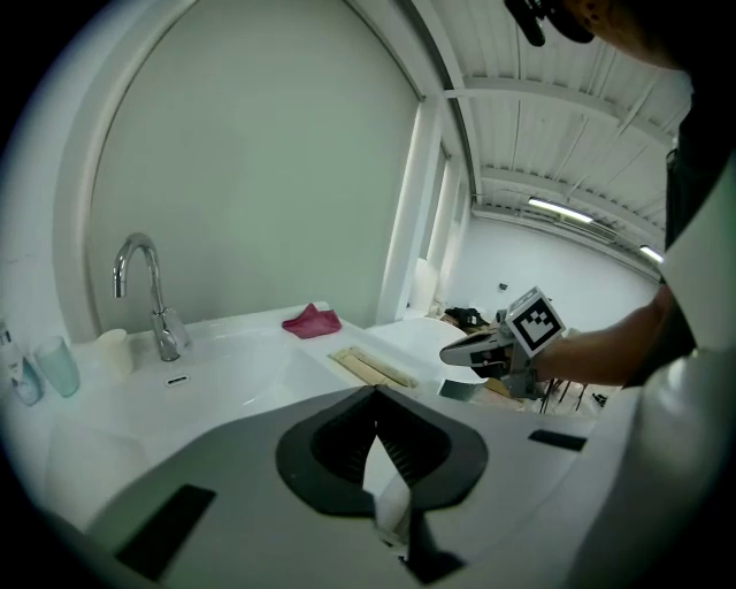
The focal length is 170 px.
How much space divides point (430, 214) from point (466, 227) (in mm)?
1843

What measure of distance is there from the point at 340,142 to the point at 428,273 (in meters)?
1.88

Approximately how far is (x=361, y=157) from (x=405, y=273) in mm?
860

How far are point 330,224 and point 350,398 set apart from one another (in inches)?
33.34

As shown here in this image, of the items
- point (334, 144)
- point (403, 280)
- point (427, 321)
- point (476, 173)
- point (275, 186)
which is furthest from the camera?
point (476, 173)

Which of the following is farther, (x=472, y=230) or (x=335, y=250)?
(x=472, y=230)

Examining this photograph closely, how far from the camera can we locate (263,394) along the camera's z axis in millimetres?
375

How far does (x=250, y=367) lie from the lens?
0.36 meters

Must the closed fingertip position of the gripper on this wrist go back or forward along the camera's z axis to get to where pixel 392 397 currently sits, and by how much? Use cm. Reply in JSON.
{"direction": "back", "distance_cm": 2.1}

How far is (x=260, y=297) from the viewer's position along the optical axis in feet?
2.00

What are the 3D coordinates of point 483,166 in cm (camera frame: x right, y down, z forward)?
(183.9, -217.6, 216.3)

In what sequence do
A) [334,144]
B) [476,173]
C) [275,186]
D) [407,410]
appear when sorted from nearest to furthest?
[407,410] → [275,186] → [334,144] → [476,173]

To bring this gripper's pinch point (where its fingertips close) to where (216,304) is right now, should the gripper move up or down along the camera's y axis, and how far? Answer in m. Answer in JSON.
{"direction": "up", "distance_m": 0.031}

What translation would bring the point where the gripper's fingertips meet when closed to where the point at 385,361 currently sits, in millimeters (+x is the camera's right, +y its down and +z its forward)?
(29, 120, 343)

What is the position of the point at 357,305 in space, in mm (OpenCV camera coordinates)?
(-105, 54, 1211)

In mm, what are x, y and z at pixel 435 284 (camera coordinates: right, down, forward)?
(844, -174, 2237)

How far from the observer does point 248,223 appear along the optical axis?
0.49 meters

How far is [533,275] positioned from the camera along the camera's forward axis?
3114 millimetres

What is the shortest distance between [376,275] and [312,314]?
0.81 m

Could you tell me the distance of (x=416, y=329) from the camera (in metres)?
1.38

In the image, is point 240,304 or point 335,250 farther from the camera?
point 335,250

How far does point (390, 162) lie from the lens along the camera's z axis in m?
1.01

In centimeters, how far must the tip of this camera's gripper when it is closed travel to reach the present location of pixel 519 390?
26.1

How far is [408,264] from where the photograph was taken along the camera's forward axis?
4.383ft

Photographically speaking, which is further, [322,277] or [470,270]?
[470,270]

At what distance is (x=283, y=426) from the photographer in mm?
56

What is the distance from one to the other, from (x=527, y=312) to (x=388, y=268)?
1.25 meters
